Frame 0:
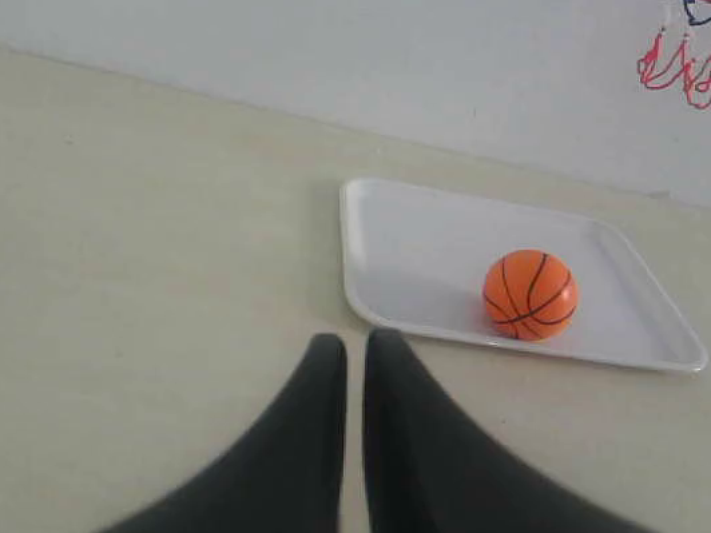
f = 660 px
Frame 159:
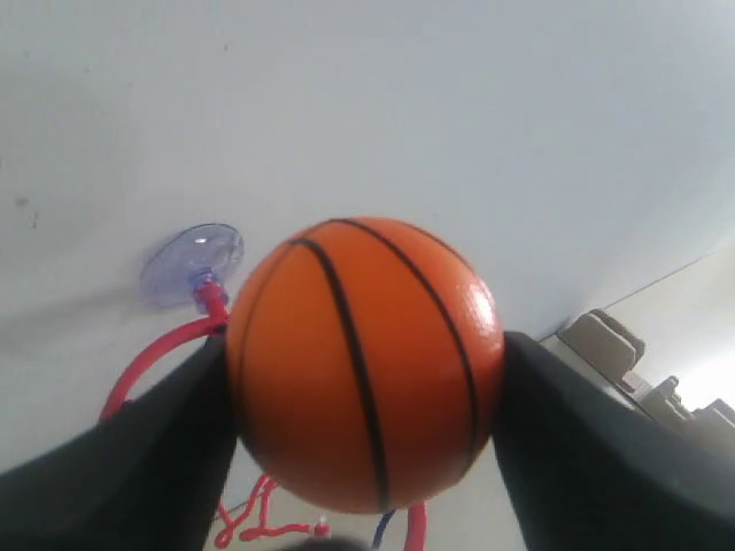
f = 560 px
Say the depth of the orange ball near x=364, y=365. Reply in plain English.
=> About 0.094 m.
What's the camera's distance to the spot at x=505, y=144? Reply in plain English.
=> I'd say 0.283 m.
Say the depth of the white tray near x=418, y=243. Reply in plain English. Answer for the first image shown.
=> Maybe 0.516 m.
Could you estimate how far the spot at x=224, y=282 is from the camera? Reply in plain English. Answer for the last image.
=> About 0.214 m from the camera.
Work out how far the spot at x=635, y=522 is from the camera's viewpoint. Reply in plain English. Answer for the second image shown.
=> About 0.064 m from the camera.
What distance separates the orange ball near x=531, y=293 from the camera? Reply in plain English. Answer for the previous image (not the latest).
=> I'd say 0.413 m.
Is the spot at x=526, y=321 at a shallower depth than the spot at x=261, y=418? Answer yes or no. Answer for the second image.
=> No.
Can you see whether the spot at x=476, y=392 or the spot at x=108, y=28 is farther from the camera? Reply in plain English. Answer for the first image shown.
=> The spot at x=108, y=28.
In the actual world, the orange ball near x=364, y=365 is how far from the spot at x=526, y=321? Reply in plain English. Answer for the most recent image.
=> approx 0.525 m
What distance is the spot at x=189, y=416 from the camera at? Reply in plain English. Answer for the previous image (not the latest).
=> Estimated at 0.335 m.
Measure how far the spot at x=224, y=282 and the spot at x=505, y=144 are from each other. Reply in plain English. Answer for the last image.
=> I'd say 0.156 m.
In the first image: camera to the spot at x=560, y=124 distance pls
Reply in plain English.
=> About 0.661 m from the camera.
